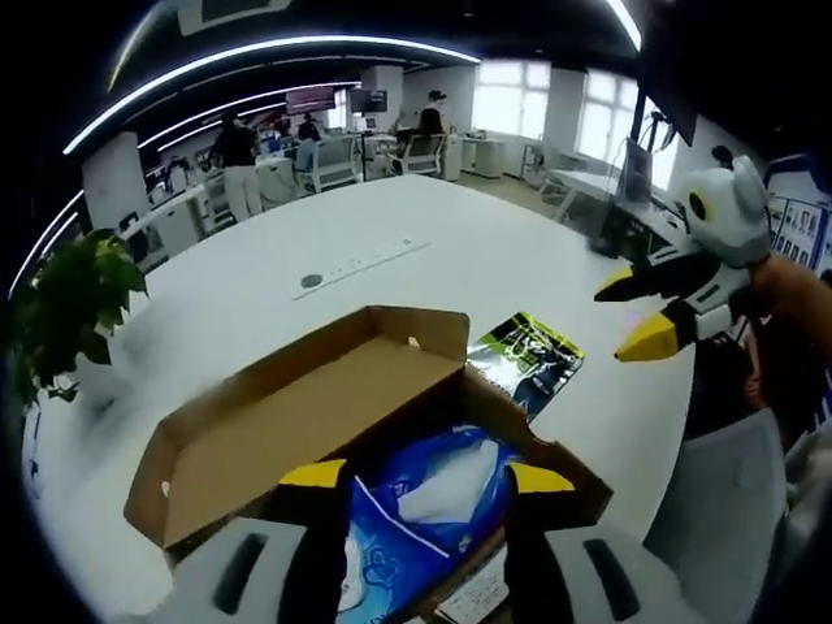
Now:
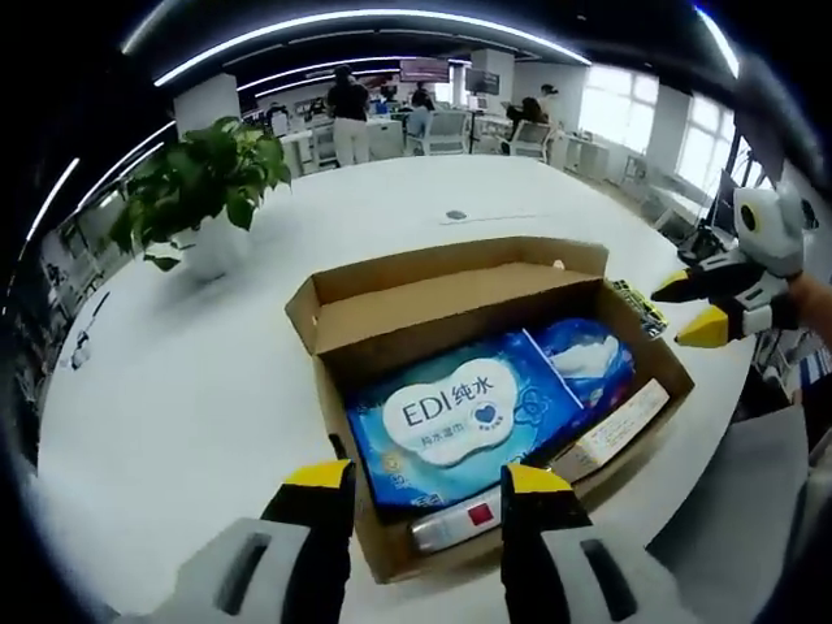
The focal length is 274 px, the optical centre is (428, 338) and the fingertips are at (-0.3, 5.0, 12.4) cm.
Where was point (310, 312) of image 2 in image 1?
[158, 478]
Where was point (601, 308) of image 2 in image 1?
[470, 403]
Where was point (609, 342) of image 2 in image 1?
[484, 453]
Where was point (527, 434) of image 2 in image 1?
[381, 598]
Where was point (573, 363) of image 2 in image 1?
[431, 505]
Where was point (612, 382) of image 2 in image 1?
[487, 518]
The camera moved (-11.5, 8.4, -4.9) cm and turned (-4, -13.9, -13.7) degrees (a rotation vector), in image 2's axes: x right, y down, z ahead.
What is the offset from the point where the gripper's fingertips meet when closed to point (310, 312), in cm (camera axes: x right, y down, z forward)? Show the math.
Match in image 1: (158, 478)
Lens distortion: too large to triangulate
Depth: about 23.3 cm
Right of the camera: about -10.9 cm
Down from the camera: about -2.4 cm
From the fingertips = (right, down, depth) - fingertips = (-10.9, -2.4, 23.3) - (-0.3, 5.0, 12.4) = (-10.6, -7.4, 10.9) cm
Between the fingers? no
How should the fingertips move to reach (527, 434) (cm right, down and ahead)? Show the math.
Match in image 1: (381, 598)
Lens distortion: too large to triangulate
Depth: about 19.1 cm
Right of the camera: about 7.5 cm
Down from the camera: about 7.4 cm
From the fingertips = (right, down, depth) - fingertips = (7.5, 7.4, 19.1) - (-0.3, 5.0, 12.4) = (7.8, 2.4, 6.7) cm
Between the fingers? no
